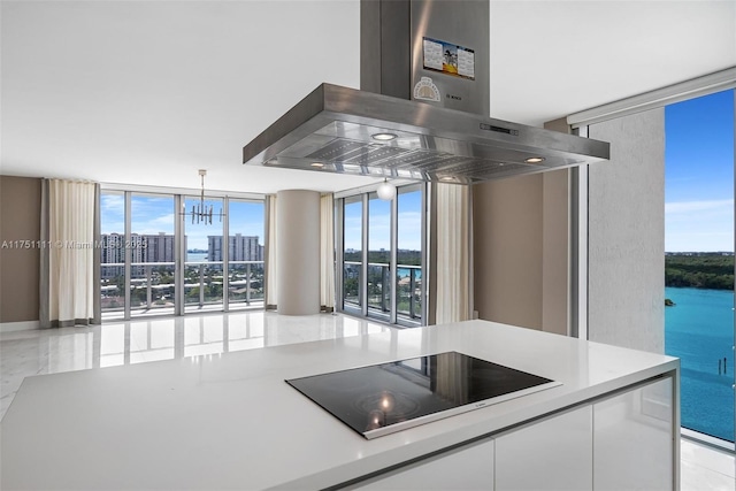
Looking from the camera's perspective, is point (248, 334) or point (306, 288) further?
point (306, 288)

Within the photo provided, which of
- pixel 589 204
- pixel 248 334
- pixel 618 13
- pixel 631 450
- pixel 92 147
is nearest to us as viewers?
pixel 631 450

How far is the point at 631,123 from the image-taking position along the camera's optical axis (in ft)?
12.4

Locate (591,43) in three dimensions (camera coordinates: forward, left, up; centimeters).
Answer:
(234, -126, 114)

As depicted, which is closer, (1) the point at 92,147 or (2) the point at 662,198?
(2) the point at 662,198

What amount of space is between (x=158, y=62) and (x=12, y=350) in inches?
198

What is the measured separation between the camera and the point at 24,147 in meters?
4.75

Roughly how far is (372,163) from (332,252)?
6.84 m

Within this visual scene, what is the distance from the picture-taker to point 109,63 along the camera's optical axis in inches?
103

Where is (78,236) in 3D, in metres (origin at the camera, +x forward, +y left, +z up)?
(7.15, 4.98, 0.16)

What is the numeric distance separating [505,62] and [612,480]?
2288 millimetres

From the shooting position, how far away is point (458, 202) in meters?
4.71

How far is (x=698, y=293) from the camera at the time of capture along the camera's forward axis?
3312mm

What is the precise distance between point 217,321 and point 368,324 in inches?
110

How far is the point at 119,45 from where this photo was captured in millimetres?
2389

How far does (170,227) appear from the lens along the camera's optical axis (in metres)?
8.24

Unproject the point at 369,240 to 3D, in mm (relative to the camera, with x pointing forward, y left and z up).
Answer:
(7754, -32, 86)

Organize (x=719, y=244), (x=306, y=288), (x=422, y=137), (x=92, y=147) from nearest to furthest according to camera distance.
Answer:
(x=422, y=137), (x=719, y=244), (x=92, y=147), (x=306, y=288)

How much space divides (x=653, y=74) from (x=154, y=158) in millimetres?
5175

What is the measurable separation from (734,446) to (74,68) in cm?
498

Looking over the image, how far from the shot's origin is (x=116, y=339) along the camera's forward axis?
19.8ft

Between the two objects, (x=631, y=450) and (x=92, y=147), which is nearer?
(x=631, y=450)

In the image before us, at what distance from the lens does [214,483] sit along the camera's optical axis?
2.81 feet
